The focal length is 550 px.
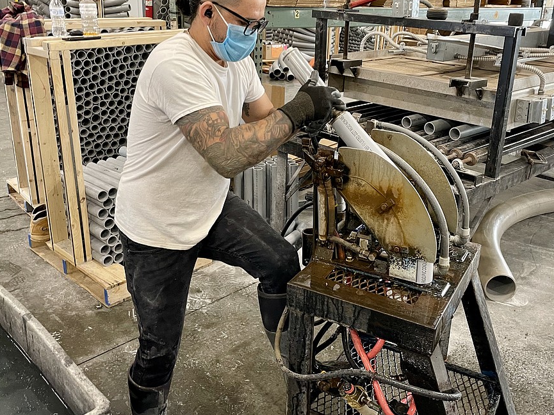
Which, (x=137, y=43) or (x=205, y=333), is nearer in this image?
(x=205, y=333)

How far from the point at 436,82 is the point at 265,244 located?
38.5 inches

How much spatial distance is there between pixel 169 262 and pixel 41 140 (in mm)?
1634

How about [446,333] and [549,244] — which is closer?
[446,333]

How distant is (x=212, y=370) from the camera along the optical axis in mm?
2250

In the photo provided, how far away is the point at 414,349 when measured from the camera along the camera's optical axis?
3.82 ft

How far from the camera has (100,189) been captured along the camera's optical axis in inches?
114

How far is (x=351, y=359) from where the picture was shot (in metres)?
1.56

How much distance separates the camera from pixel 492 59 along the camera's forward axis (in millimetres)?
2445

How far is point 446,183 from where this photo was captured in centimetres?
138

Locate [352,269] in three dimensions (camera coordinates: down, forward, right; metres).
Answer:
(0.15, 1.35, 0.19)

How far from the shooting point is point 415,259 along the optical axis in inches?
49.0

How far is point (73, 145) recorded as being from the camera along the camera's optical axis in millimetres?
2717

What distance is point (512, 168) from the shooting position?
85.1 inches

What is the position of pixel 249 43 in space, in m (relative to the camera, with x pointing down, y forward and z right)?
(-0.44, 1.47, -0.07)

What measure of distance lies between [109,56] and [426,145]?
2218 mm

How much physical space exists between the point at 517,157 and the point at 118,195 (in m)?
1.69

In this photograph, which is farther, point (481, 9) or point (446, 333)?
point (481, 9)

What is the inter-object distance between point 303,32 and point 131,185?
5.94 meters

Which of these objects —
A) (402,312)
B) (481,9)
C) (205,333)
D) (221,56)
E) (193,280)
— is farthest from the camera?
(481,9)

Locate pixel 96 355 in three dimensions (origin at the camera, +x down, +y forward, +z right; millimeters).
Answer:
(614, 2352, -748)

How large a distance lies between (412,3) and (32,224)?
7.74ft

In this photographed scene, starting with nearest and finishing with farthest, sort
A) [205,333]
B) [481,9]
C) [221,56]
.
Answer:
[221,56] → [205,333] → [481,9]
